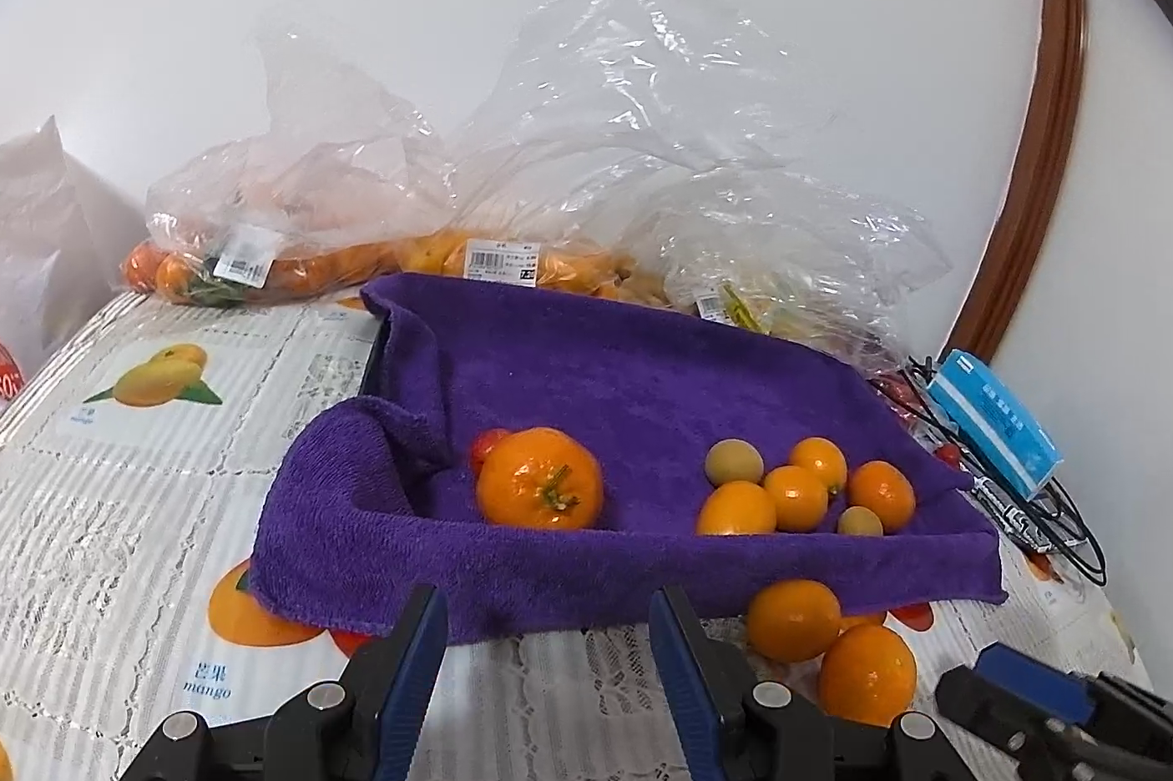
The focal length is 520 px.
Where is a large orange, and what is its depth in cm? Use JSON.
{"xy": [541, 478], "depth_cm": 16.5}
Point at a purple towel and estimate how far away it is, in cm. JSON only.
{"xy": [623, 389], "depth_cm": 29.9}
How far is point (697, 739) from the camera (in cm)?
7.7
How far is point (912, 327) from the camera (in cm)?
55.2
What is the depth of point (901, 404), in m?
0.347
